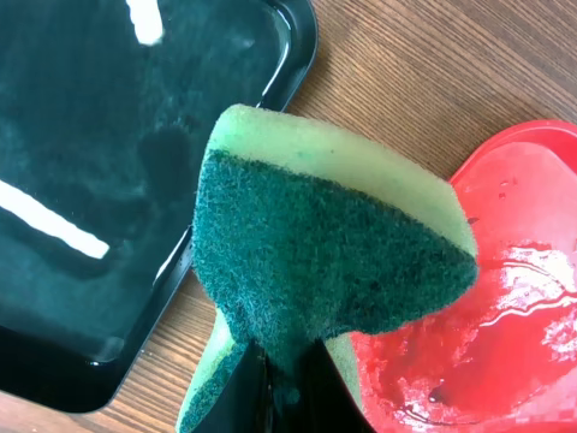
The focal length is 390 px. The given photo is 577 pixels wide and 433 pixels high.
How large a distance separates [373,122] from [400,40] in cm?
4.5

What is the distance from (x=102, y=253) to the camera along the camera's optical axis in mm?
240

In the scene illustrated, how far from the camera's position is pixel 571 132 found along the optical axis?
0.215 metres

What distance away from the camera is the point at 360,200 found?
74mm

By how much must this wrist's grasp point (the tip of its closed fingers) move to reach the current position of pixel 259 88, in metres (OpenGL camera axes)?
(-0.015, 0.103, -0.114)

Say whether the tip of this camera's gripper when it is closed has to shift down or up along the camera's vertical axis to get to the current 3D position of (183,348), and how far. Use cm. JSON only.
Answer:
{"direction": "down", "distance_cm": 5.9}

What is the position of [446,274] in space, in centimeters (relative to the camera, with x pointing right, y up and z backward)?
(3.3, -1.2, -8.0)

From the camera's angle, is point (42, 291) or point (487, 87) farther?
point (42, 291)

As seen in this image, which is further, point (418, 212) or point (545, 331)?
point (545, 331)

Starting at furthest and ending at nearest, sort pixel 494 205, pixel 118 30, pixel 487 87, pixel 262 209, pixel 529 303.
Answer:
pixel 529 303 → pixel 494 205 → pixel 487 87 → pixel 118 30 → pixel 262 209

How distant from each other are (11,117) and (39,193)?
0.043m

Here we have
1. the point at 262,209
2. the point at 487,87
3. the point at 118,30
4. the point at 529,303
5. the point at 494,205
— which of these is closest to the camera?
the point at 262,209

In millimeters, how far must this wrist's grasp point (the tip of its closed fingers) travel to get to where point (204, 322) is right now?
186

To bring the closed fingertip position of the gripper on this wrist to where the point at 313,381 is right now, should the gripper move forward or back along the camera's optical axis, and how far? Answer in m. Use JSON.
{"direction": "back", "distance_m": 0.025}

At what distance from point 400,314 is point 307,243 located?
27 mm

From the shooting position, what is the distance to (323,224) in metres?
0.074

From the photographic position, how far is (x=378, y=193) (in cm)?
7.6

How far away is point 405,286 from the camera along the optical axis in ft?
0.265

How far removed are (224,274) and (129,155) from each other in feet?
0.542

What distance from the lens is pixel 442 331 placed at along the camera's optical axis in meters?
0.279

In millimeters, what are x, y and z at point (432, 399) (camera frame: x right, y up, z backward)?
(113, -144, -304)

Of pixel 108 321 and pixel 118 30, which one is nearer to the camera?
pixel 118 30

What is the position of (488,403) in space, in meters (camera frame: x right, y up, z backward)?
(0.161, -0.150, -0.310)

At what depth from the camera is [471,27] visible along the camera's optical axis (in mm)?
209

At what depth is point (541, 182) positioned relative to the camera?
0.787 ft

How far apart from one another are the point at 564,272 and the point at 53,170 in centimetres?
33.3

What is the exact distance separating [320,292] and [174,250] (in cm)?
18.2
